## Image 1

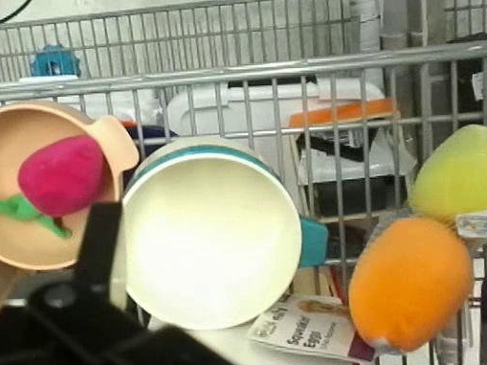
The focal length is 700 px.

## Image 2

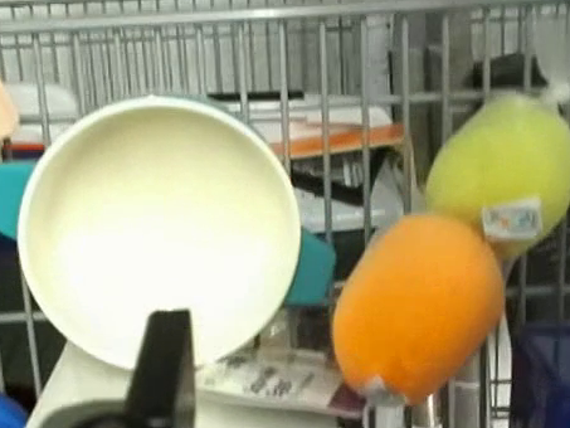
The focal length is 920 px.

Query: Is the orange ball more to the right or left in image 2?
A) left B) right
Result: B)
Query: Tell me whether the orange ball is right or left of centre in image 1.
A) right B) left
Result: A)
